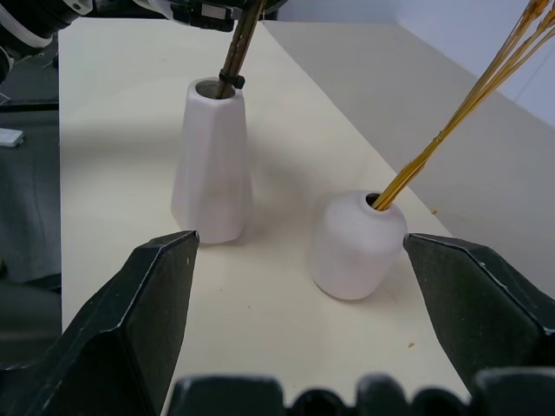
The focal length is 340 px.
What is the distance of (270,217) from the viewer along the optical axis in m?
0.354

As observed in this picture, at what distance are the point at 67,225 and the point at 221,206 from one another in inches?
5.75

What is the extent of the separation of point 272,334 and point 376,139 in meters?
0.331

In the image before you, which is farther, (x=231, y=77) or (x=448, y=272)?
(x=231, y=77)

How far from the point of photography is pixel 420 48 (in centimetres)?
79.1

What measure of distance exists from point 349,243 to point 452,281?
17.7 cm

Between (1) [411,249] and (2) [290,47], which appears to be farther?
(2) [290,47]

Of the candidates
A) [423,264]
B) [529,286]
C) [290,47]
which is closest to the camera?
[529,286]

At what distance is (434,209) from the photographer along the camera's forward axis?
409mm

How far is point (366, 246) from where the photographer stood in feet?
0.827

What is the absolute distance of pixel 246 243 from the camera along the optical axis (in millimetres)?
327

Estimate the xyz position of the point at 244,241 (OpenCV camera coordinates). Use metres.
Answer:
(-0.029, 0.033, 0.328)

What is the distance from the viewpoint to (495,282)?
0.067m

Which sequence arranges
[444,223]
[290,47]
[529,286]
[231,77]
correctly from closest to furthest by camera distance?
[529,286], [231,77], [444,223], [290,47]

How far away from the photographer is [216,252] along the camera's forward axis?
315 mm

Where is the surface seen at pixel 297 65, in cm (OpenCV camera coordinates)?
(4.3, -25.7, 62.2)

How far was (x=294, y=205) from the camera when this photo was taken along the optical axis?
371 millimetres

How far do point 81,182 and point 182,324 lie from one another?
0.315 meters

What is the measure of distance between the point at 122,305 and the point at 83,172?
1.131 feet

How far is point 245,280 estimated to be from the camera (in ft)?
0.988

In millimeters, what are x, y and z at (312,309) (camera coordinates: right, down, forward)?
(33, 89, 293)

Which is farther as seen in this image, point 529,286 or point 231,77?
point 231,77
